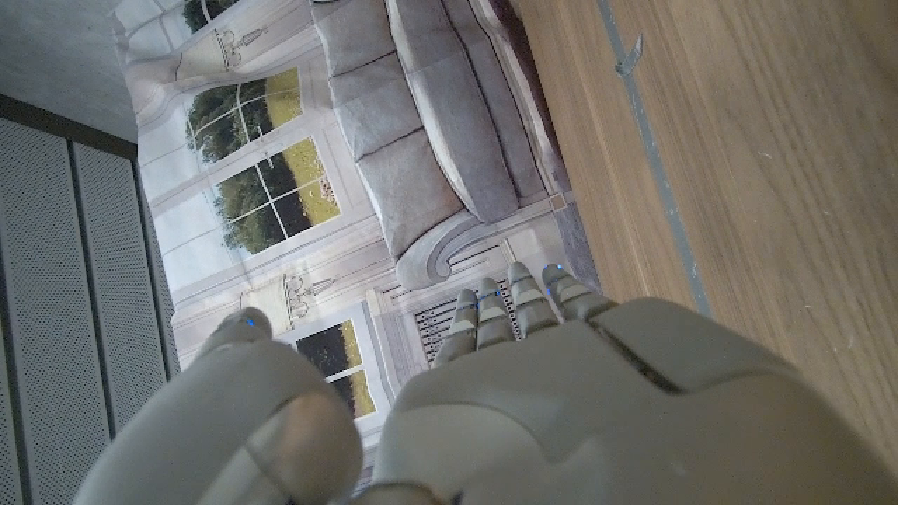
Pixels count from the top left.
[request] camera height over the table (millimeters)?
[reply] Approximately 164 mm.
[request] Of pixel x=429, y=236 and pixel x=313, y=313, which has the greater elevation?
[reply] Pixel x=313, y=313.
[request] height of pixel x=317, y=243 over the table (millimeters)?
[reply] Approximately 494 mm.
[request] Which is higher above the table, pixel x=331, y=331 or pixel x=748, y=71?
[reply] Pixel x=331, y=331.
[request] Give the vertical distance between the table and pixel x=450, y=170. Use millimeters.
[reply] Approximately 197 mm.
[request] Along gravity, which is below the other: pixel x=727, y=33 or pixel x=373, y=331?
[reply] Pixel x=727, y=33.
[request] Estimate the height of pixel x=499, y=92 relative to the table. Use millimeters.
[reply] Approximately 75 mm.
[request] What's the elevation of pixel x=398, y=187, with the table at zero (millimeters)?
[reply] Approximately 303 mm.
